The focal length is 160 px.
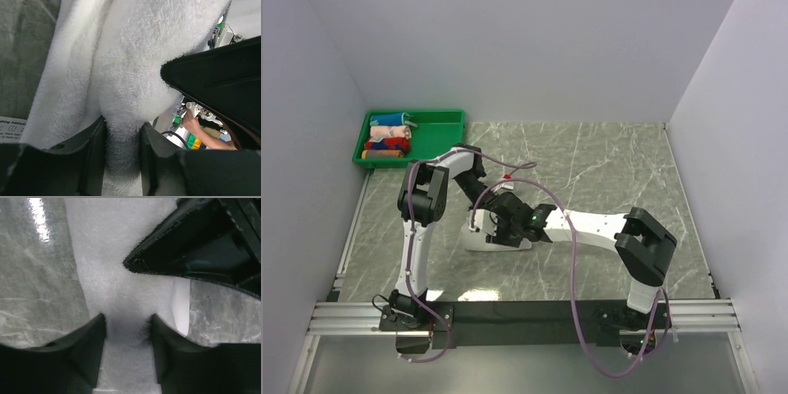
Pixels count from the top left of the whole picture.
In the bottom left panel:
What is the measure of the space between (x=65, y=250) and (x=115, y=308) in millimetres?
86

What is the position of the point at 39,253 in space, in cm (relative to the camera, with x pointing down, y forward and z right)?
(-4.4, 16.6, -9.9)

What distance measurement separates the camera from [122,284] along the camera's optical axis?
0.463ft

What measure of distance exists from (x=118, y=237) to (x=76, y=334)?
0.084 m

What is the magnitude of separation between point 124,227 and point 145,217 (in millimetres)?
18

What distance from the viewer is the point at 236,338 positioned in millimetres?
271

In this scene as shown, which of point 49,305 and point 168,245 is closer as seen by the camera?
point 168,245

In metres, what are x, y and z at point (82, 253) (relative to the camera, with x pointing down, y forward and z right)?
(-0.036, 0.141, -0.045)

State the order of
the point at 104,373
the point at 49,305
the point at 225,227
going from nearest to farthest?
the point at 225,227, the point at 49,305, the point at 104,373

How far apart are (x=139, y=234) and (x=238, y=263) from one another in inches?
2.99

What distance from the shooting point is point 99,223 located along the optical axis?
0.129 metres

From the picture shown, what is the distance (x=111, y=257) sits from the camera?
5.39 inches

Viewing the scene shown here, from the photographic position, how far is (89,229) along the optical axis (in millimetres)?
133

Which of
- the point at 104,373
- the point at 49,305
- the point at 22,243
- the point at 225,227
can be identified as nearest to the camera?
the point at 225,227

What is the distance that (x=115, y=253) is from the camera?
13.6 cm

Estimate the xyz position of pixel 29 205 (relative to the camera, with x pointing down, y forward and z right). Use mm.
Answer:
(-87, 153, -101)

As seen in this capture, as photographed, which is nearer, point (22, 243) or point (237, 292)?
point (22, 243)

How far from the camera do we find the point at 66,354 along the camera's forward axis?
2.49 inches

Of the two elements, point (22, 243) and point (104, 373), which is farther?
point (104, 373)

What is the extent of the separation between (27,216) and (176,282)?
0.180m

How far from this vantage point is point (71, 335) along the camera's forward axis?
0.092 metres

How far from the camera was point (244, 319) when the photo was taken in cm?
26.4

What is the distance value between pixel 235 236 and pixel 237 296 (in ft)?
0.608
